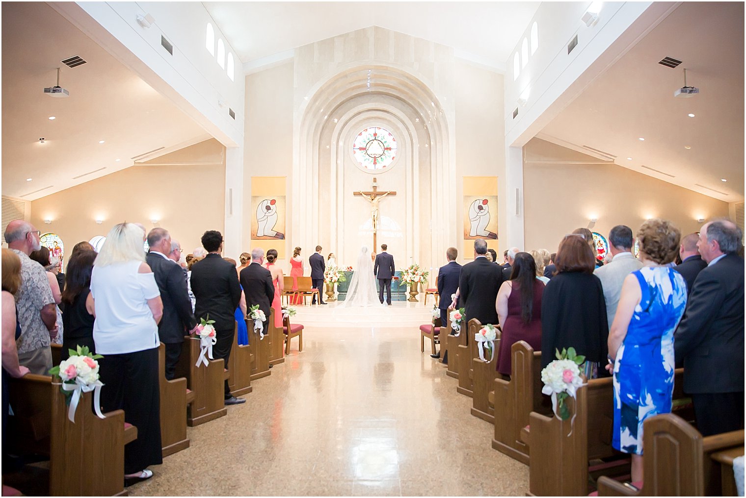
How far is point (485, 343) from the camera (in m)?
4.602
